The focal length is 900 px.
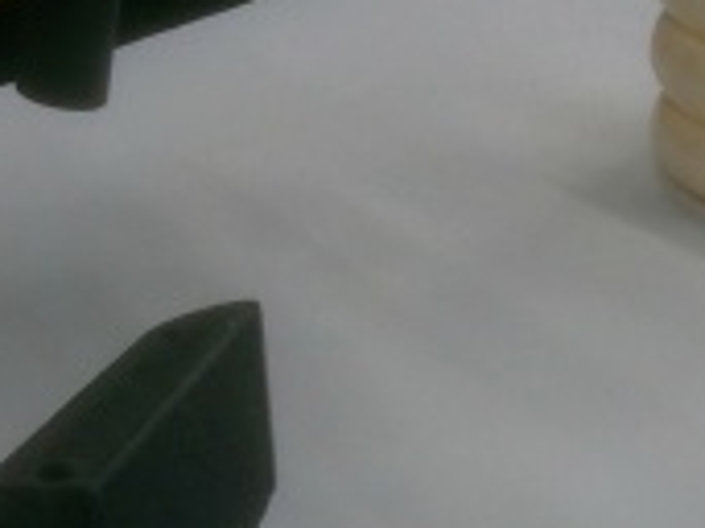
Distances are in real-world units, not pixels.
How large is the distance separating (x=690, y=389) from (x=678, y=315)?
0.113 feet

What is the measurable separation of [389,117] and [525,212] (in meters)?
0.11

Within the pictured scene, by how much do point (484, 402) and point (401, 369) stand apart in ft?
0.10

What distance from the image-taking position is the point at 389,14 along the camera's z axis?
530 mm

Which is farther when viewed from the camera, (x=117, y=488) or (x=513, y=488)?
(x=513, y=488)

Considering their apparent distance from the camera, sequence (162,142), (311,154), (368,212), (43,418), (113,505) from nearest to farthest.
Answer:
(113,505)
(43,418)
(368,212)
(311,154)
(162,142)

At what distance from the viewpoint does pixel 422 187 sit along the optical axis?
1.220 ft

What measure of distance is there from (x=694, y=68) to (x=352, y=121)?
176 millimetres

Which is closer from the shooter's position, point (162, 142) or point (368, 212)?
point (368, 212)

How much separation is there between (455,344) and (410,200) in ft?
0.30

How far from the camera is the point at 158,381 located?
86 mm

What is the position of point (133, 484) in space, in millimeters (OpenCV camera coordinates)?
(-17, 18, 75)

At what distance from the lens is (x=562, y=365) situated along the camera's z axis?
0.27m

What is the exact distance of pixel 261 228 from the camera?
36.9 centimetres

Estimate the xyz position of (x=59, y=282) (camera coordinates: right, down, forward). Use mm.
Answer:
(-108, 7, 365)

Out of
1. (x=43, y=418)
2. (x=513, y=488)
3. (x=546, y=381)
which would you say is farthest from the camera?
(x=43, y=418)

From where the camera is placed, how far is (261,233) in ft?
1.21

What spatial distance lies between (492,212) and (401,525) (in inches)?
5.80

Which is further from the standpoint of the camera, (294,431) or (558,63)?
(558,63)

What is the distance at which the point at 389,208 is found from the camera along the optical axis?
1.197 ft

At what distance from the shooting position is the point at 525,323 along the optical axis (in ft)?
0.96

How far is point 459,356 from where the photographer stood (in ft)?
0.94

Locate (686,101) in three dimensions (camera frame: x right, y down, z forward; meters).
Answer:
(0.120, -0.059, 0.309)
